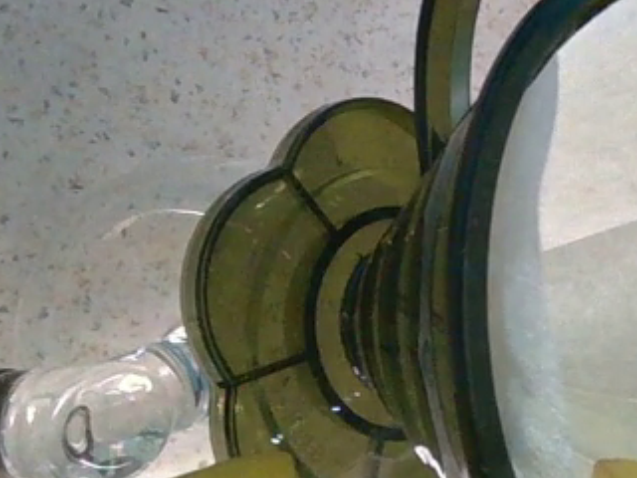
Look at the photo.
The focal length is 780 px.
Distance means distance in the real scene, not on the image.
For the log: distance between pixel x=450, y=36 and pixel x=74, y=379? 3.5in
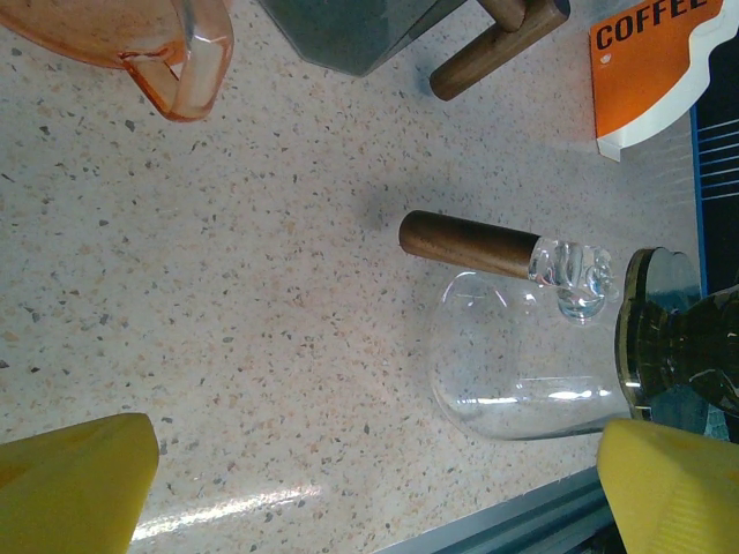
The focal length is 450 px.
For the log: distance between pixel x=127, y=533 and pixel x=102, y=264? 4.2in
